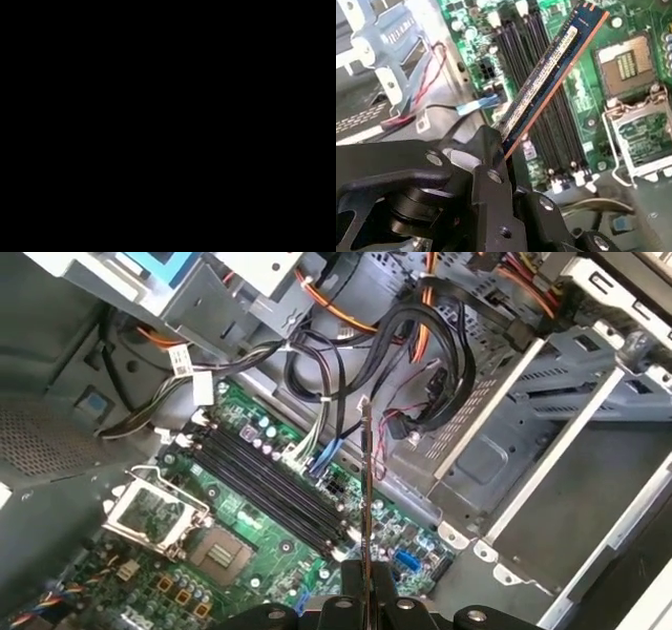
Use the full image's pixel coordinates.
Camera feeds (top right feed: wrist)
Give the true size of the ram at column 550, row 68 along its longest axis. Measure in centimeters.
5.4 centimeters.
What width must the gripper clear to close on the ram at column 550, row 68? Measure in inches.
0.4 inches.
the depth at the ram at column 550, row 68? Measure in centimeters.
13.7 centimeters.
